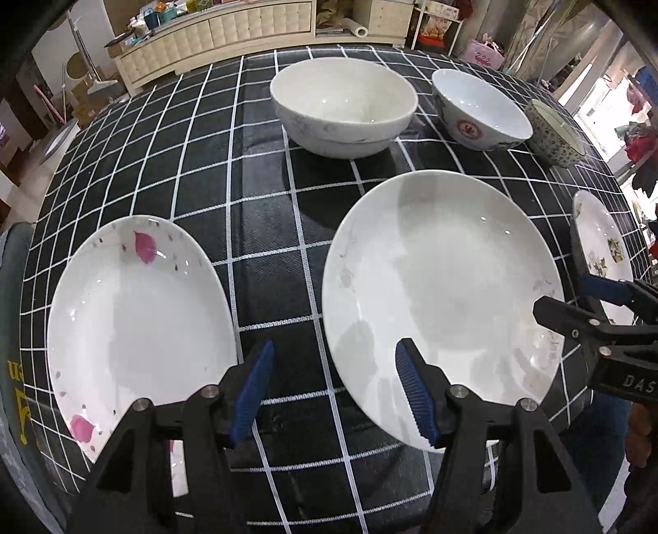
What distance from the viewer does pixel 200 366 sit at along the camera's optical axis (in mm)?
129

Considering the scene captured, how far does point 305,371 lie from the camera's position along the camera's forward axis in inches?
5.63

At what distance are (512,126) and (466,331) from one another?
8.96 inches

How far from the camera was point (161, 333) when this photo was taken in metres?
0.131

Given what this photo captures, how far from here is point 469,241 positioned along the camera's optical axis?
166 millimetres

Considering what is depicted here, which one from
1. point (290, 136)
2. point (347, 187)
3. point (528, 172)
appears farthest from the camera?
point (528, 172)

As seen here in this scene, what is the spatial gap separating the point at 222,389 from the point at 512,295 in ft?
0.635

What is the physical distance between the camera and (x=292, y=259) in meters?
0.164

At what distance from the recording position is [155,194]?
176 millimetres

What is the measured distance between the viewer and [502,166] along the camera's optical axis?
0.685ft

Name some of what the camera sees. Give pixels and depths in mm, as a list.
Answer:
- pink-petalled white plate (135, 312): 134 mm
- plain white plate (440, 288): 155 mm
- black white-checked bench (263, 230): 169 mm

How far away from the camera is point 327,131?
138 mm

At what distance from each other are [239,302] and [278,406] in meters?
0.070

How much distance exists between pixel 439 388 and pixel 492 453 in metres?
0.132

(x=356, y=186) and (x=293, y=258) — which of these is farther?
(x=356, y=186)

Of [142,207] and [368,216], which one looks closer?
[368,216]

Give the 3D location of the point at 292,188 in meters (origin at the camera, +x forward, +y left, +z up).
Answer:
(0.182, 0.030, 0.067)

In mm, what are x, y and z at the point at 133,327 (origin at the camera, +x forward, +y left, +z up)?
(131, 137, -36)
